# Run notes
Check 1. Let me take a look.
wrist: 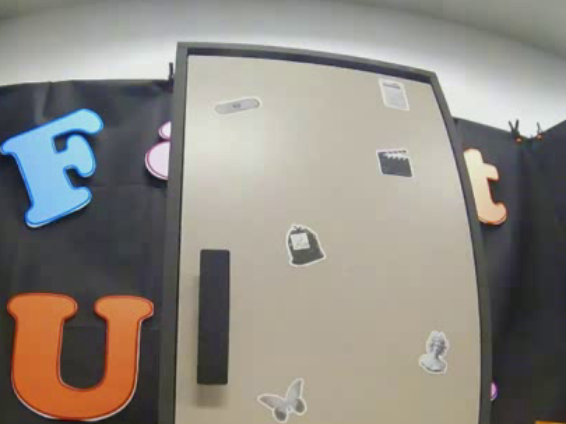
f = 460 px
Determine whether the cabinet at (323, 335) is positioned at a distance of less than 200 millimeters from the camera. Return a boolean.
false
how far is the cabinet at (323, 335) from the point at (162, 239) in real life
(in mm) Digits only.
612
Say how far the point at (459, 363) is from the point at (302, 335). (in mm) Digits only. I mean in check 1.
191
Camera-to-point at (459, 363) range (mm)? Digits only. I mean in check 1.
456
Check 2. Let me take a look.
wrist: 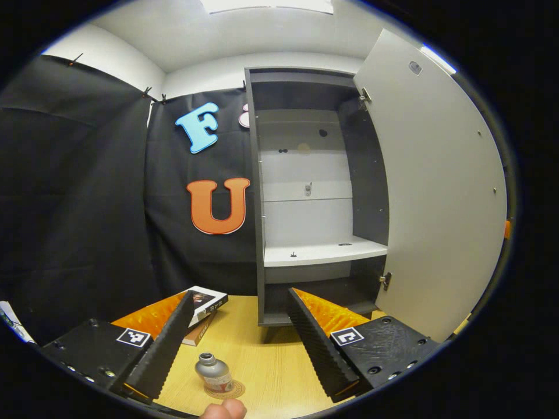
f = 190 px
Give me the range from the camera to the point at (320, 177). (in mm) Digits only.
681
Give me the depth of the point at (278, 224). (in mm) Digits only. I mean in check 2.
665
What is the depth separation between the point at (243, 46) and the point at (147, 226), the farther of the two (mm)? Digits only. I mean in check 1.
364
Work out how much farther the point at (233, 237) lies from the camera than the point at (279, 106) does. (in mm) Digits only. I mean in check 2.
159
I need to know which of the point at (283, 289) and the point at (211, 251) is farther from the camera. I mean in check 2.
point at (211, 251)
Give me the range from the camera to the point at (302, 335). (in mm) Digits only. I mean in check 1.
436
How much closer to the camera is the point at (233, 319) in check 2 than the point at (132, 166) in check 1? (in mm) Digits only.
502
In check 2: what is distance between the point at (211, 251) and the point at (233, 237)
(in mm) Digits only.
130
